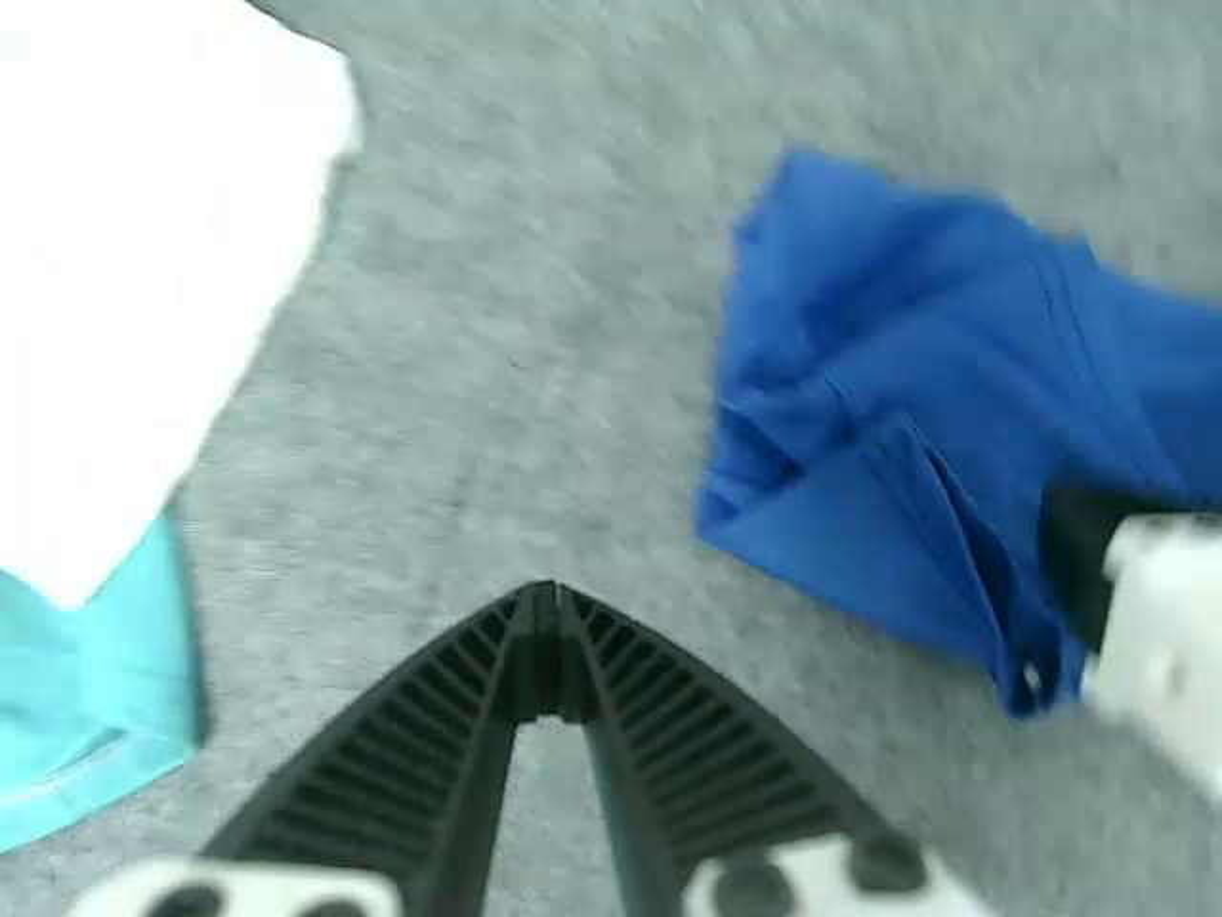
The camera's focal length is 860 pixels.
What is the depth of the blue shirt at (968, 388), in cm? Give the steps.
Actual span ≈ 13.6 cm
Edges: (859, 615), (1043, 235)
Span in pixels = √((1043 - 859)² + (615 - 235)²) = 422 px
Distance = focal length × actual span / span in pixels = 860 × 13.6 / 422 = 27.7 cm
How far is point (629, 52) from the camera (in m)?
0.290
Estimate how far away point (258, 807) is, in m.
0.085
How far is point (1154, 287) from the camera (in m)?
0.297
